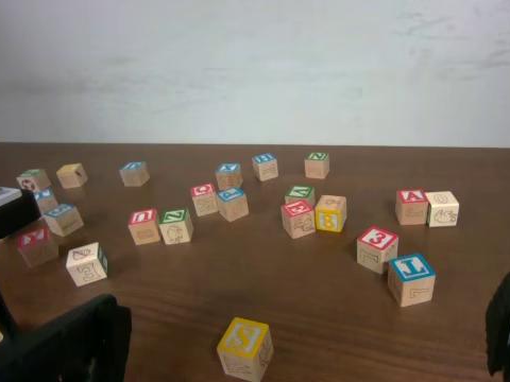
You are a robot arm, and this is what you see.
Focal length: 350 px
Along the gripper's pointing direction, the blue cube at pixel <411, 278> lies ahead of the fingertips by 6 inches.
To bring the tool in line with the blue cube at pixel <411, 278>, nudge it right.
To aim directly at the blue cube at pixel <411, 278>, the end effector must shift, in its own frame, down.
